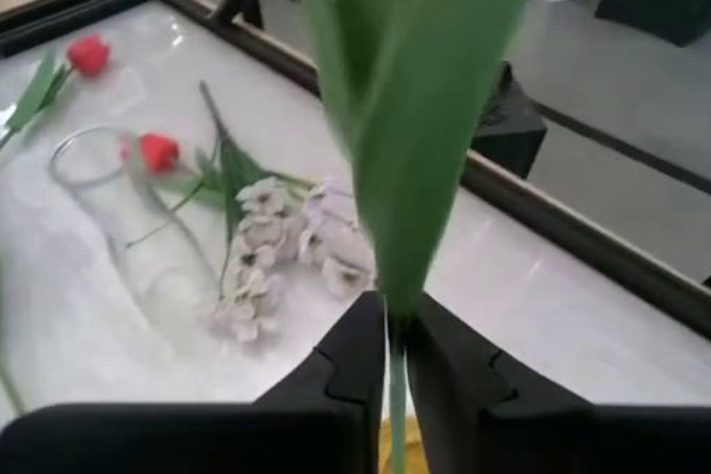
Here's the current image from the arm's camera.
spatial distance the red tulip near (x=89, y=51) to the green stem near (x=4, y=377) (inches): 15
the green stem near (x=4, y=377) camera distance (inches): 12
